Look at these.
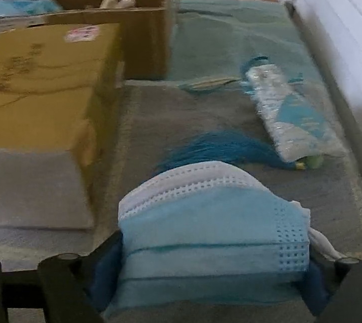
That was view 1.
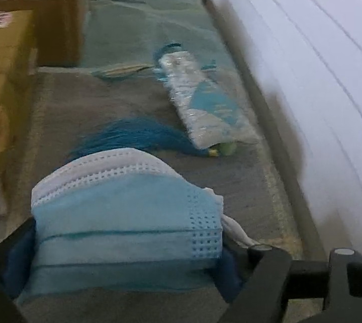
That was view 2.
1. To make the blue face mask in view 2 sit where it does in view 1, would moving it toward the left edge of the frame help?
No
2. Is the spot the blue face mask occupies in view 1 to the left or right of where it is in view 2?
Right
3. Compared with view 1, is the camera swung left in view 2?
No
